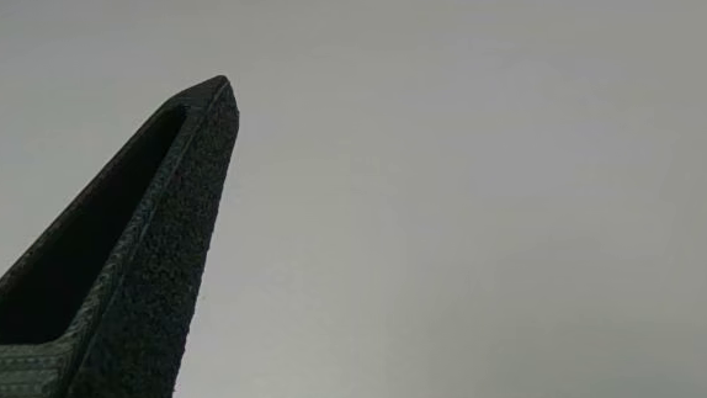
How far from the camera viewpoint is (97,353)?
0.269 feet

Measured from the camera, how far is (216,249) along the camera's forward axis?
288 millimetres

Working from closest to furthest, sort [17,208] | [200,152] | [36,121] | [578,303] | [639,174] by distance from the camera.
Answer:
1. [200,152]
2. [578,303]
3. [639,174]
4. [17,208]
5. [36,121]

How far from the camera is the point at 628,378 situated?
22.5 cm

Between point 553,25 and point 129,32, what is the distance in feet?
0.662

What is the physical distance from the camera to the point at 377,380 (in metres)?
0.242

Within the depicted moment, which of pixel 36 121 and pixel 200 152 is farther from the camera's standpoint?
pixel 36 121

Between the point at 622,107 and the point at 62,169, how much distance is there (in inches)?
8.76

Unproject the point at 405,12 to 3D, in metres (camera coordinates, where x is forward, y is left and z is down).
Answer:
(0.375, -0.026, -0.089)

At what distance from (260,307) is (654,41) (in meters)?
0.201

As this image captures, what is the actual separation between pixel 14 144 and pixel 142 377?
0.930ft

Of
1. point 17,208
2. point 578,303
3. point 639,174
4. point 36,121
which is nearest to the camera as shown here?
point 578,303

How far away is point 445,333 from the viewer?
0.248 meters

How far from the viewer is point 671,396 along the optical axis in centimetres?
21.9

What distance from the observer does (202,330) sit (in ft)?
0.872

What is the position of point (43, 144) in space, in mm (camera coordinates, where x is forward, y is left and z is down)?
(346, 123, -23)

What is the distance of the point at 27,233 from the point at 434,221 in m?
0.147

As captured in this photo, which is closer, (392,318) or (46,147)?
(392,318)

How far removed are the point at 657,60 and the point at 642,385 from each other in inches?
6.12

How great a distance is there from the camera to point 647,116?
11.75 inches

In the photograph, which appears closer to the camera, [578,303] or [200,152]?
[200,152]

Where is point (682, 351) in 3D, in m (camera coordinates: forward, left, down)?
(0.228, -0.098, 0.046)

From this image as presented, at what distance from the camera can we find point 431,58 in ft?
1.135
